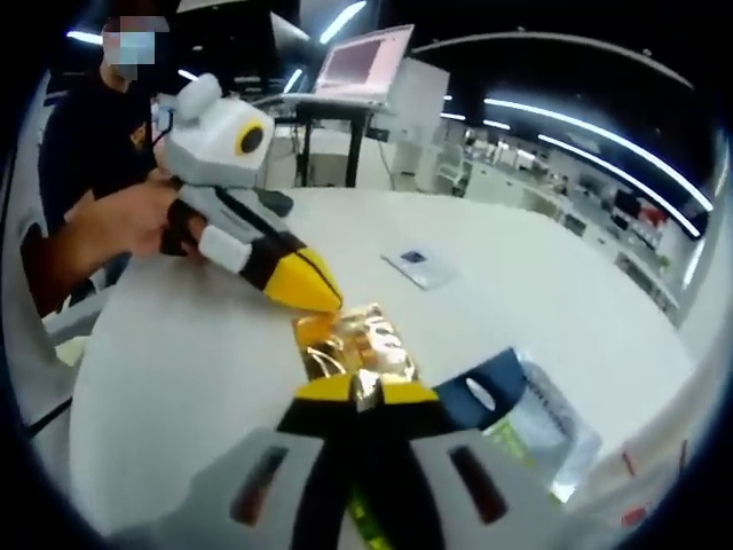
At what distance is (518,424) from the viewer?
11.3 centimetres

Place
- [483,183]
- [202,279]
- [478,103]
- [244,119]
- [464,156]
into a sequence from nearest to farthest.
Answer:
[244,119] → [202,279] → [483,183] → [464,156] → [478,103]

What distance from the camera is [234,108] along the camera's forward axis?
116mm

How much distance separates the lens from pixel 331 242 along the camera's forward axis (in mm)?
266

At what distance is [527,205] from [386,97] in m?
2.349

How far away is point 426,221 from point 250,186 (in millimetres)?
277

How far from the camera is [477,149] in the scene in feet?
13.603

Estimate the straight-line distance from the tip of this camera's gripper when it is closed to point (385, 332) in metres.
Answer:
0.041

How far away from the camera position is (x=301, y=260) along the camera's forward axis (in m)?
0.154

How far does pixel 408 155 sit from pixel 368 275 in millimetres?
4430

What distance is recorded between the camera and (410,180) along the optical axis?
13.131 ft

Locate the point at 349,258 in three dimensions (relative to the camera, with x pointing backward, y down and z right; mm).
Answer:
(-245, -14, -16)

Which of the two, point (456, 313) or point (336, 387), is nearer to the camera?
point (336, 387)

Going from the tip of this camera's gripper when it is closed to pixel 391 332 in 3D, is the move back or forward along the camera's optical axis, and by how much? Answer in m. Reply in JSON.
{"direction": "forward", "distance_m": 0.040}

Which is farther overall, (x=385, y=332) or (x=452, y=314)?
(x=452, y=314)

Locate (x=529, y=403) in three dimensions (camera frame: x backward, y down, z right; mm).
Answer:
(-126, 97, 120)

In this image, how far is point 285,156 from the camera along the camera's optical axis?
147.5cm

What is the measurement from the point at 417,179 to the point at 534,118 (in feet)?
10.298

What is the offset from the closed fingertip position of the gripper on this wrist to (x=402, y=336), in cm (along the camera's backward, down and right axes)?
(-4.3, -0.8, 1.6)

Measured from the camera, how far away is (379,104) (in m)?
0.426

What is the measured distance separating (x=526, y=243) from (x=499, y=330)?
1.062 ft

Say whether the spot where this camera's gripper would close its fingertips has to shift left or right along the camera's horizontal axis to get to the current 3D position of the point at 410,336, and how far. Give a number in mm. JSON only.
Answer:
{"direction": "right", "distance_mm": 22}

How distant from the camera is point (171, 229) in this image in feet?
0.500

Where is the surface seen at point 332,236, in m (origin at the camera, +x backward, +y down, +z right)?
(-0.278, -0.042, -0.039)

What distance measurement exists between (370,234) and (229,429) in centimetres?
25.7

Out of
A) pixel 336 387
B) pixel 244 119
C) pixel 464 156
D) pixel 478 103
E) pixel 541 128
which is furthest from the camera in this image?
pixel 478 103

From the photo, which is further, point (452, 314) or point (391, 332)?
point (452, 314)
